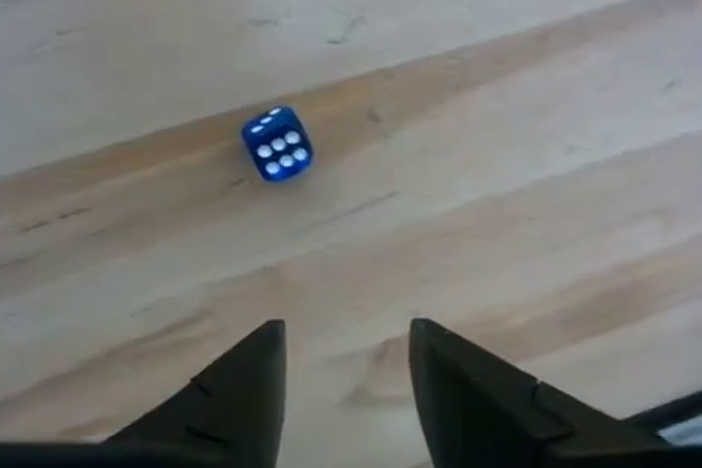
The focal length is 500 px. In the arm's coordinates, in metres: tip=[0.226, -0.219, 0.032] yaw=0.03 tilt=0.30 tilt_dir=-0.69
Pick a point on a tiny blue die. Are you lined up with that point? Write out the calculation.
Tiny blue die: pixel (275, 141)
Going straight down, the gripper lands at: (307, 238)
Error right in the picture ≈ -0.011 m
Error up in the picture ≈ 0.034 m
Picture right, in the arm's axes = (cos(yaw), sin(yaw)) = (cos(0.03), sin(0.03)) = (1.000, 0.030)
Picture up, in the arm's axes = (-sin(yaw), cos(yaw)) = (-0.030, 1.000)
Move = error right × picture right + error up × picture up = -0.011 × (1.000, 0.030) + 0.034 × (-0.030, 1.000) = (-0.012, 0.034) m
Target = tip + move = (0.226, -0.219) + (-0.012, 0.034) = (0.214, -0.185) m
Distance to move = √((-0.012)² + 0.034²) = 0.036 m
Lined up (within 0.02 m)? 0.036 ≥ 0.02, so no
